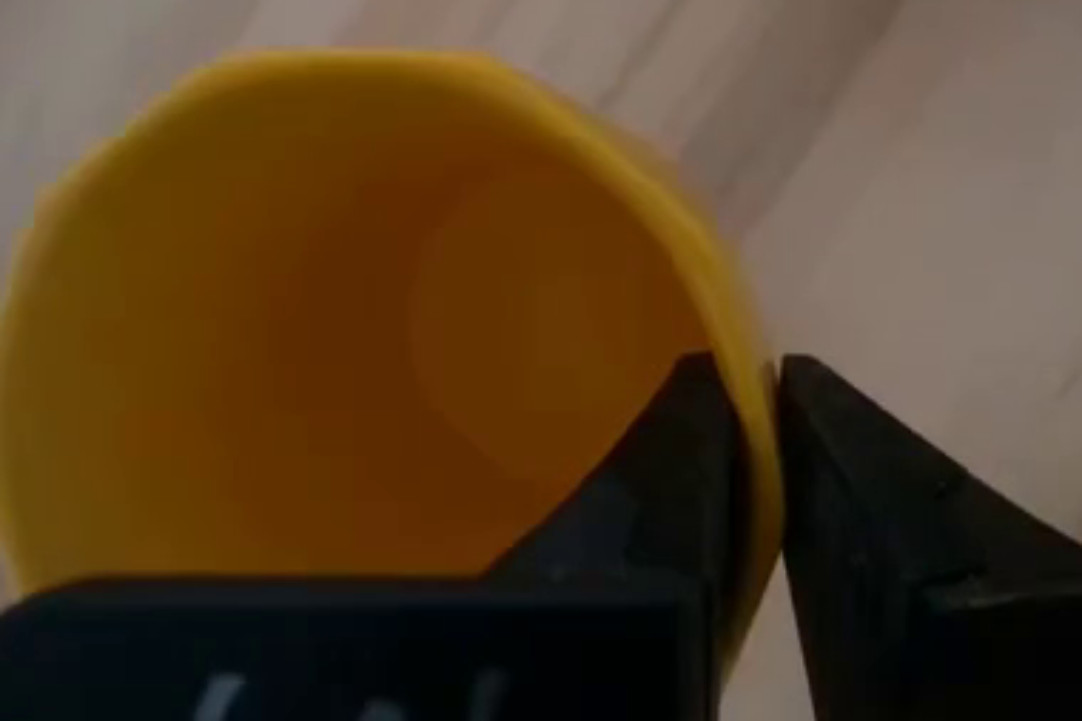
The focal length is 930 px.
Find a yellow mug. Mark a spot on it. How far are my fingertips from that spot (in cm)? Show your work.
Where the fingertips would meet: at (764, 411), depth: about 11.0 cm
Yellow mug: at (371, 283), depth: about 14.0 cm
Forward = object depth - fingertip depth = 14.0 - 11.0 = 3.0 cm
Right of the fingertips: about -5.7 cm
Down from the fingertips: about -1.4 cm
Total distance = sqrt(forward^2 + right^2 + down^2) = sqrt(3.0^2 + (-5.7)^2 + (-1.4)^2) = 6.6 cm
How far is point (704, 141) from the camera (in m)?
0.24
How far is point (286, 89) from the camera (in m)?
0.10
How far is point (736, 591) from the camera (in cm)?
8.4
